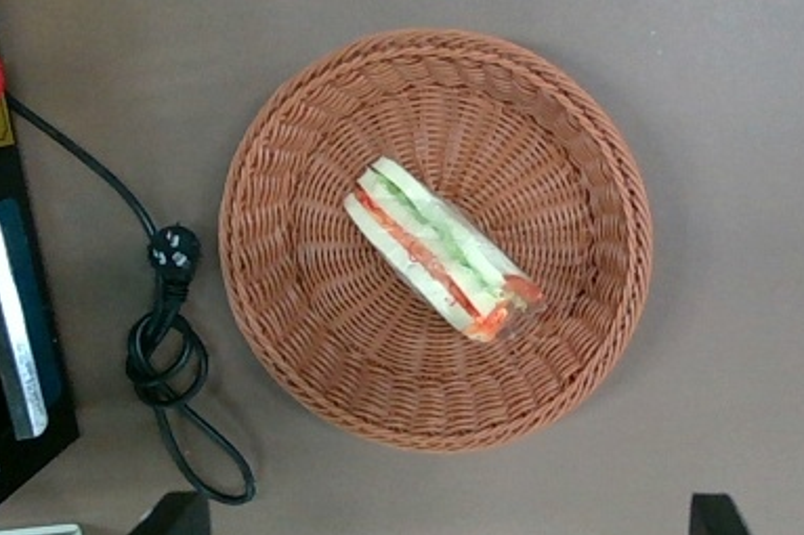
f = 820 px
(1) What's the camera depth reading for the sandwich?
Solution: approximately 505mm
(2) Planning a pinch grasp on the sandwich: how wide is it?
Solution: approximately 52mm
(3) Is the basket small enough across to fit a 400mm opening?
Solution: yep
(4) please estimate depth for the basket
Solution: approximately 588mm
